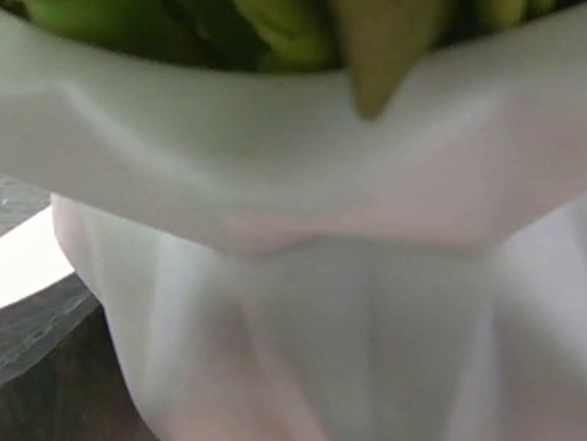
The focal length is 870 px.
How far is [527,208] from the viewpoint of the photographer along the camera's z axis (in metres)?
0.07

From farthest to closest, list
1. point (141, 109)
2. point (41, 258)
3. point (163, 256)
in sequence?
point (41, 258) > point (163, 256) > point (141, 109)

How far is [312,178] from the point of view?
0.207ft

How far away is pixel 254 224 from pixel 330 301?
0.01 metres

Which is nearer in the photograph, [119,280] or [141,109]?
[141,109]

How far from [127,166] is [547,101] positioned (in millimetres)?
31

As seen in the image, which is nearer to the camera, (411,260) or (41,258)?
(411,260)

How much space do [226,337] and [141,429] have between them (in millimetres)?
51

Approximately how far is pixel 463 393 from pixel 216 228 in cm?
2.8

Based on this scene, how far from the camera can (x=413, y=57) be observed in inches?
2.37

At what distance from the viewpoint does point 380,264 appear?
0.07m

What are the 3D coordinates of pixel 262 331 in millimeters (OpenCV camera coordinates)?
(-2, 10, 79)

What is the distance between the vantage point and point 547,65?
0.191 ft

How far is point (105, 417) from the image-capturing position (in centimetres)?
11.8

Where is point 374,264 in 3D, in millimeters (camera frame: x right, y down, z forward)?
(7, 4, 73)

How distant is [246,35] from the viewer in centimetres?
6.5

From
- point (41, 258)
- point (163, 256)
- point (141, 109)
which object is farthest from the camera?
point (41, 258)

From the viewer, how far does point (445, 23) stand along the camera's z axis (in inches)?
2.40

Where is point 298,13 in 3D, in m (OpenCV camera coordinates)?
(0.000, -0.015, 0.061)

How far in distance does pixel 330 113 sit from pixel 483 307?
0.02m

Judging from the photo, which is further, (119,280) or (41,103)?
(119,280)

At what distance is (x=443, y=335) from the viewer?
0.249 feet
